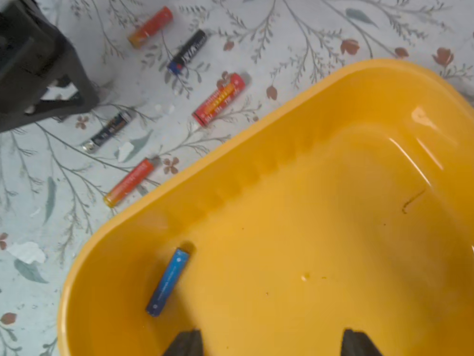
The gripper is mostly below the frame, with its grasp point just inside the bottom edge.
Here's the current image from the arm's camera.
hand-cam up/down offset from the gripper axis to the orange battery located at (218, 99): 0.8 inches up.
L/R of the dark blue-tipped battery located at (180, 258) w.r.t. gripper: Left.
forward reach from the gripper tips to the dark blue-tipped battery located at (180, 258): 4.3 inches.
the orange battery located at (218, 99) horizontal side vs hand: Left.
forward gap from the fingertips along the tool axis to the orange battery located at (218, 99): 7.4 inches.
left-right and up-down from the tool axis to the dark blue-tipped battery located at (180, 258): 2.5 inches left, 2.4 inches down.
